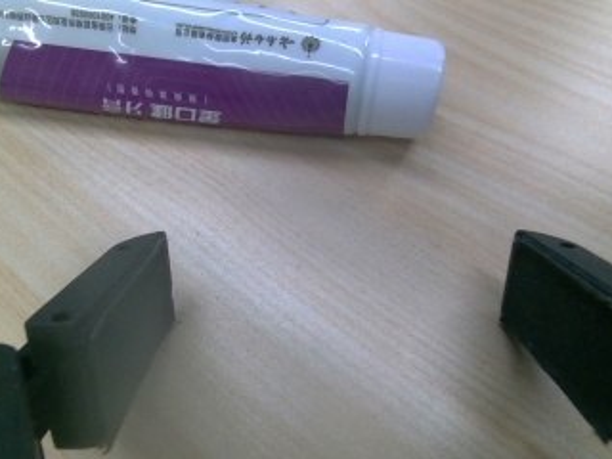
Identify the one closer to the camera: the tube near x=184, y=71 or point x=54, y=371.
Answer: point x=54, y=371
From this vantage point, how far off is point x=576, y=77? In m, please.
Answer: ~0.144 meters
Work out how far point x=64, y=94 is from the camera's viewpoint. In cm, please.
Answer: ~12.5 centimeters
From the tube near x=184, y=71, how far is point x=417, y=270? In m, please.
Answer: ~0.085 meters
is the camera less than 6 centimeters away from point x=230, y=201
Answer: nope
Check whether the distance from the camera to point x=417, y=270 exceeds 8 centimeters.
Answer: yep
